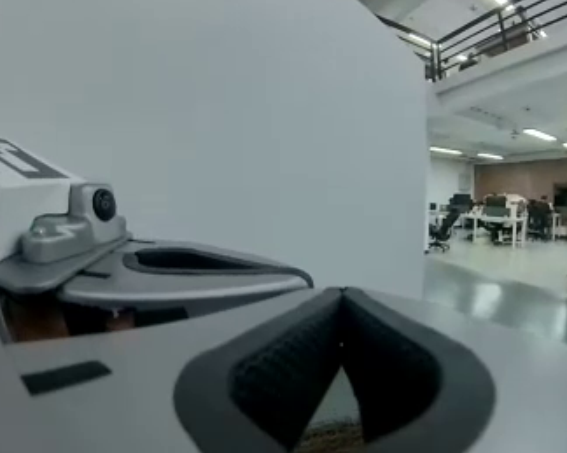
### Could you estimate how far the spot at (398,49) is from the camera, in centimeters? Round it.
135

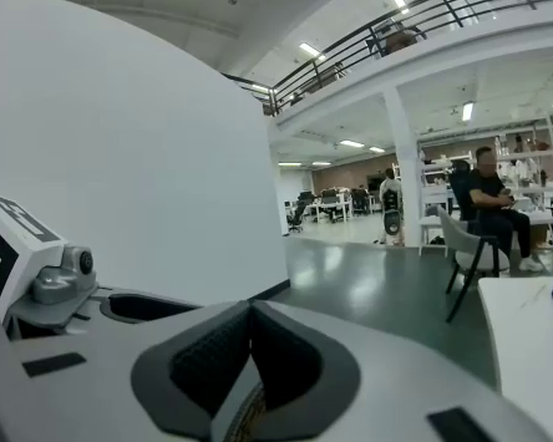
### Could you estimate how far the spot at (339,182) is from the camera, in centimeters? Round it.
780

